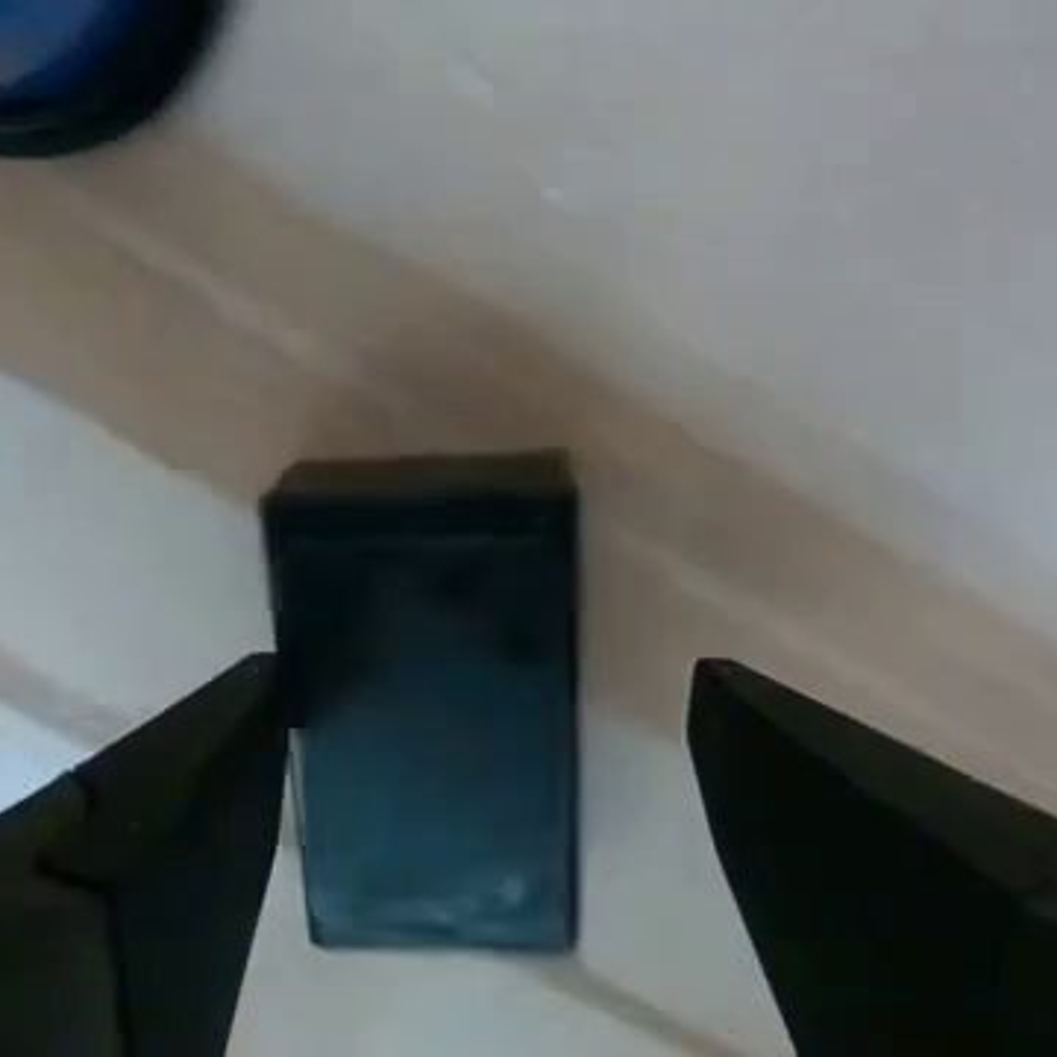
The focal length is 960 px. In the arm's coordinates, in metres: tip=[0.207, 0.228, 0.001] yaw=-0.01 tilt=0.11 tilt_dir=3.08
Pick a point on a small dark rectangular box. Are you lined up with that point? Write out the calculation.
Small dark rectangular box: at (421, 544)
Spot straight below the gripper: (492, 696)
Offset right in the image: about -0.007 m
Offset up in the image: about 0.021 m
Image right, in the arm's axes = (cos(yaw), sin(yaw)) = (cos(-0.01), sin(-0.01)) = (1.000, -0.010)
Image up, in the arm's axes = (-sin(yaw), cos(yaw)) = (0.010, 1.000)
Move = offset right * image right + offset up * image up = -0.007 * (1.000, -0.010) + 0.021 * (0.010, 1.000) = (-0.007, 0.021) m
New position = tip + move = (0.207, 0.228) + (-0.007, 0.021) = (0.200, 0.249) m
Distance to move = sqrt((-0.007)^2 + 0.021^2) = 0.022 m
Lined up (within 0.02 m)? 0.022 >= 0.02, so no
